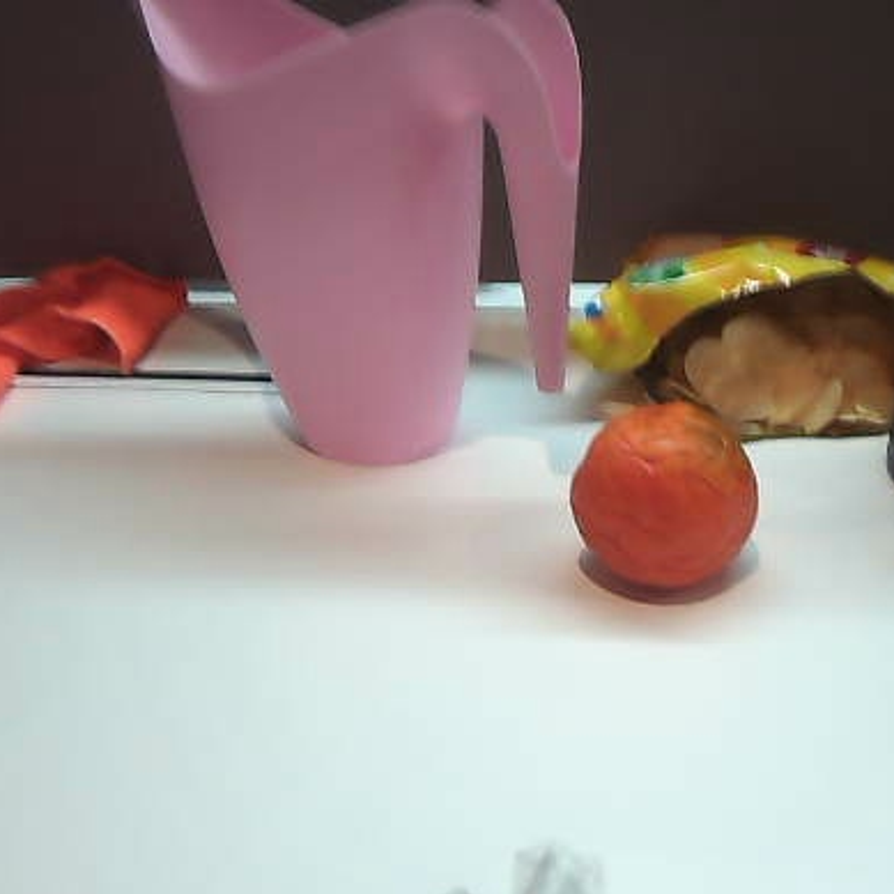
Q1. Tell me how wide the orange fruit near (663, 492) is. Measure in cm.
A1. Around 7.1cm, I'd say.

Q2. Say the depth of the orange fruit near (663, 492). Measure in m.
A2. It's 0.388m away.

